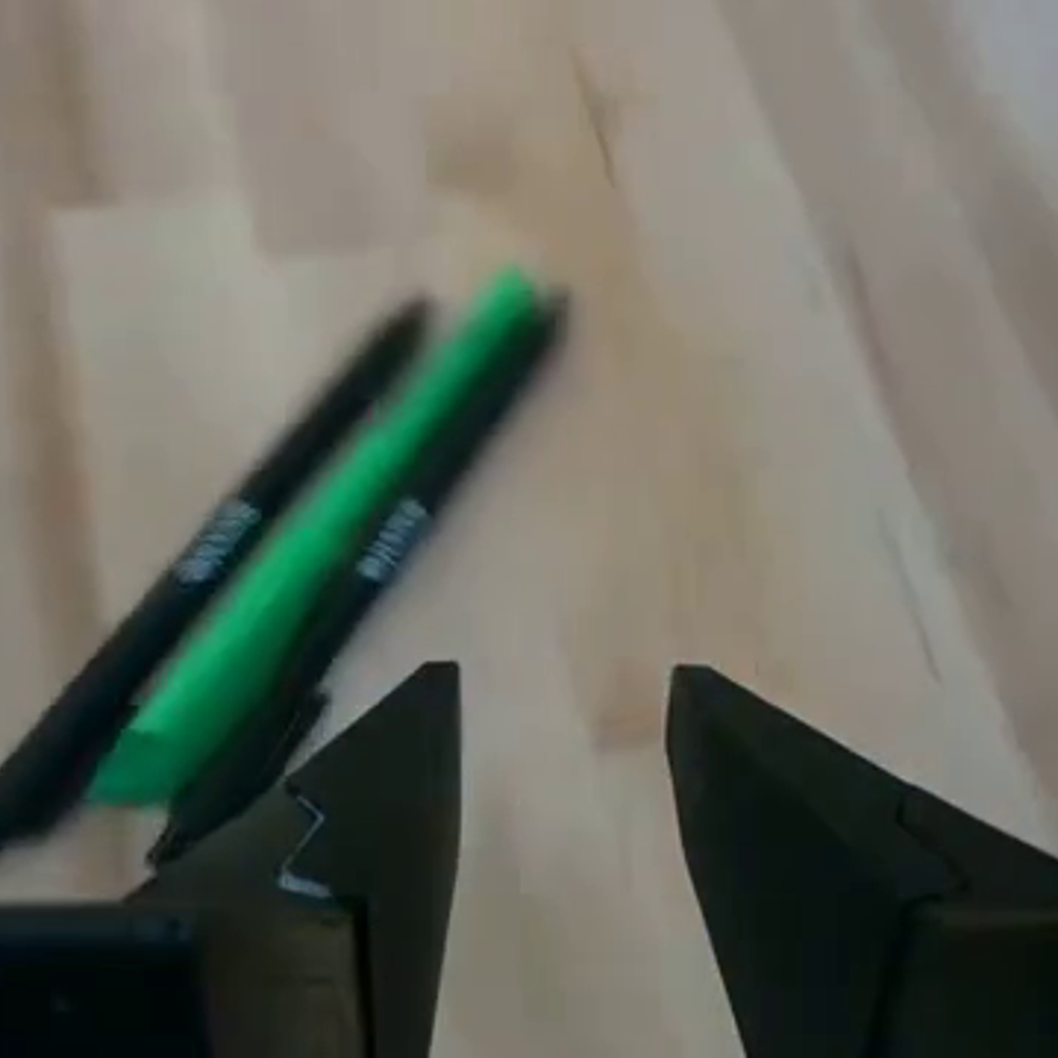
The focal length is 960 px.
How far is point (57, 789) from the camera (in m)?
0.175
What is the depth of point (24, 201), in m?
0.219
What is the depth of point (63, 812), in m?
0.175
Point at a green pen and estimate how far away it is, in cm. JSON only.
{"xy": [216, 686], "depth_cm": 17.9}
